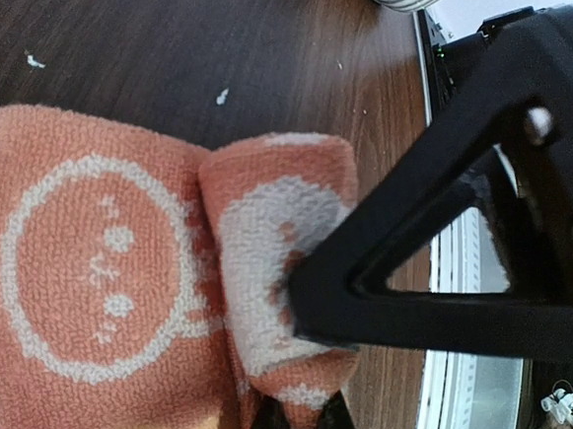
point [342, 67]-point [198, 390] closer to camera	Point [198, 390]
depth reading for point [162, 24]	10.5 cm
point [110, 224] depth estimate	6.9 cm
camera range gap point [306, 6] over point [119, 223]	10.0 cm
point [144, 245] z distance from camera	7.4 cm
point [110, 224] to point [144, 245] dist	1.0 cm
